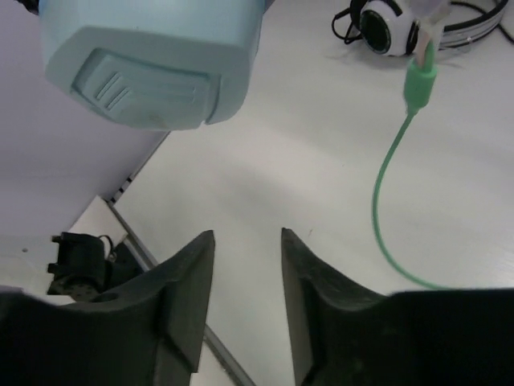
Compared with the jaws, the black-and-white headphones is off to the right.
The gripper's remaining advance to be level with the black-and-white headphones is 0.369 meters.
